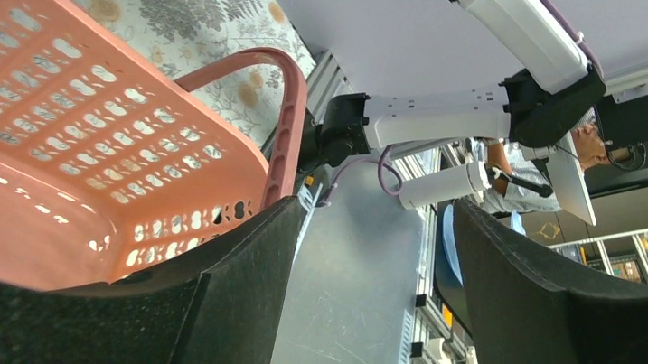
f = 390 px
If the end effector travels 3 in straight along where it's pointed, does it stop short of the basket near (133,176)? (Y/N) Y
sideways move needed to align with the basket near (133,176)? Report lengths in inches. Roughly is fine. Count left as positive. +8
